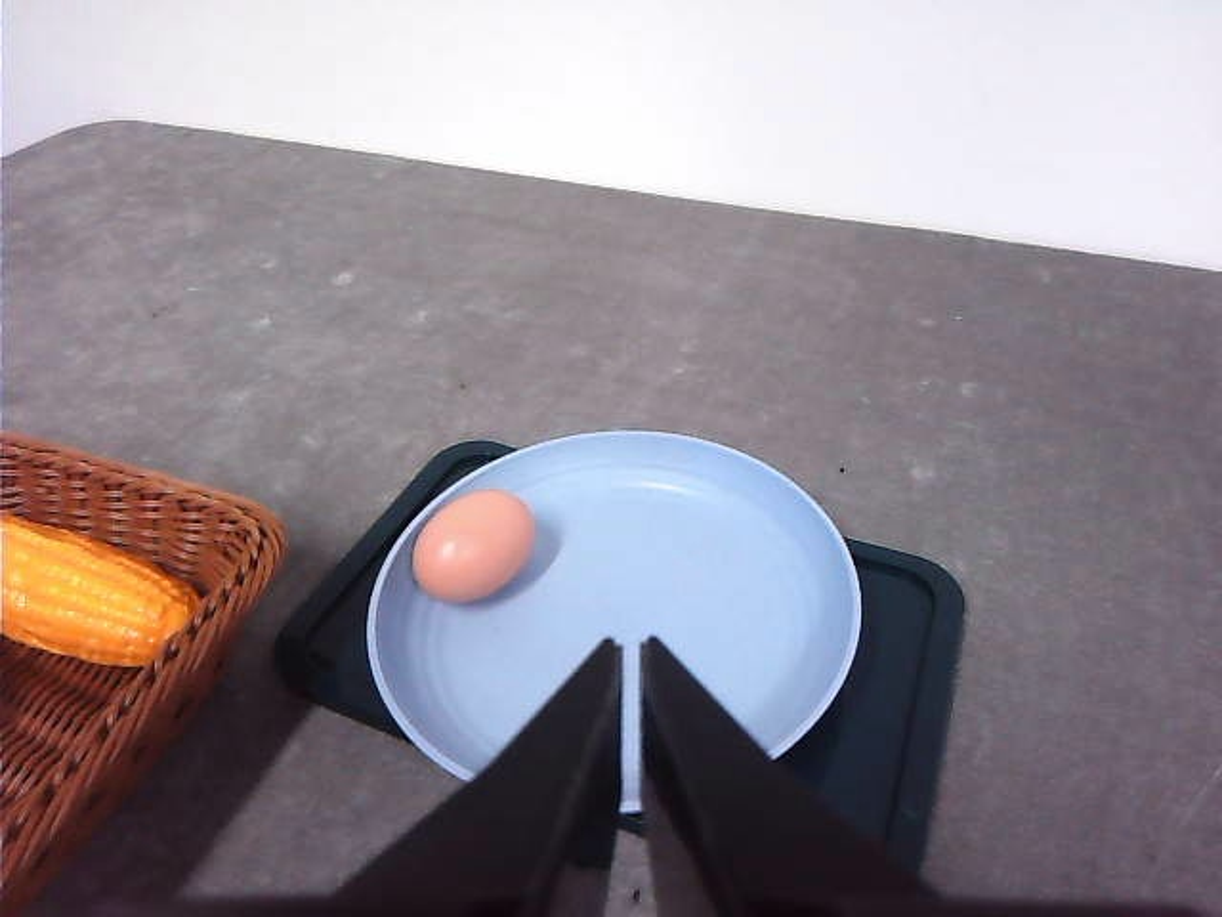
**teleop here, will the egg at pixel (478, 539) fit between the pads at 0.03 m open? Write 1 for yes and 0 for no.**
0

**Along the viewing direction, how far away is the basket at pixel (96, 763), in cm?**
Estimated at 26.9 cm.

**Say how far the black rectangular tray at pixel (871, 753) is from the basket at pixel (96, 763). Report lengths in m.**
I get 0.264 m.

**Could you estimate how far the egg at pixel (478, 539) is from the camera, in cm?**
Approximately 35.9 cm.

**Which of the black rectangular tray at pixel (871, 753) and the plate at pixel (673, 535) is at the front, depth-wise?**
The black rectangular tray is in front.

